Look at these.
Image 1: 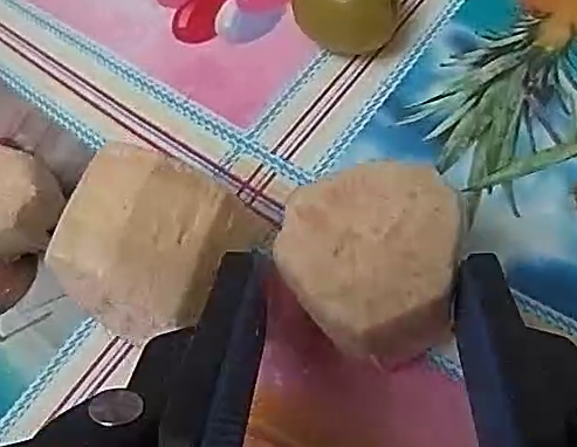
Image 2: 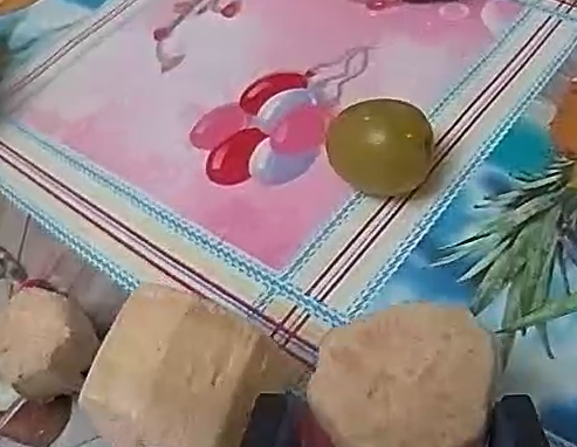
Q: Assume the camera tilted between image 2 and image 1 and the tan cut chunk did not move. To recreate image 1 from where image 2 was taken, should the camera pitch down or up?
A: Down.
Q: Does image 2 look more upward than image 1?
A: Yes.
